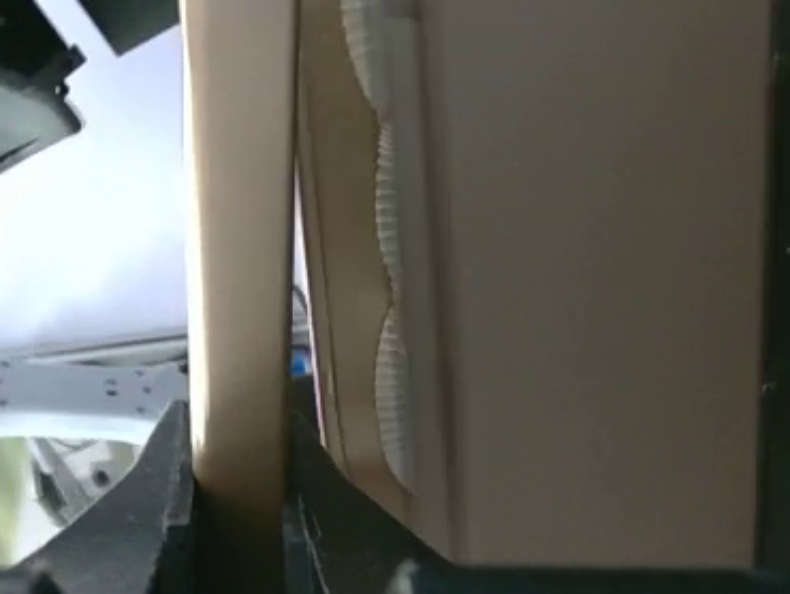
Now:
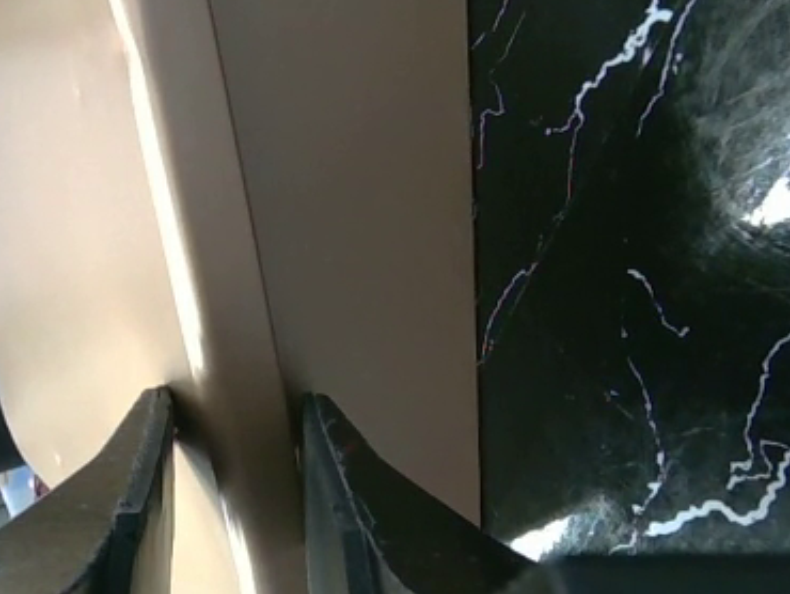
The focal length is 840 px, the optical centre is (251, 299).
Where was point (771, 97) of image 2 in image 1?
out of view
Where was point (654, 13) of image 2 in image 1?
out of view
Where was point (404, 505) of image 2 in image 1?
on the gripper
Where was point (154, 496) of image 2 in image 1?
on the gripper
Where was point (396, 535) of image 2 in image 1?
on the gripper
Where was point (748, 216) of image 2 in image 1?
out of view
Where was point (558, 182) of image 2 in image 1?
out of view
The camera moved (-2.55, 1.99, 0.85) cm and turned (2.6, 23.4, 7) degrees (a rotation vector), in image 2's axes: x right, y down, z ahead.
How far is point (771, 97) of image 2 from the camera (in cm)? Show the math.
In image 1: out of view, so can't triangulate
Depth by eye ≈ 10.5 cm
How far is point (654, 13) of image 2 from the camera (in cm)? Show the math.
In image 1: out of view, so can't triangulate
Depth by eye ≈ 11.7 cm
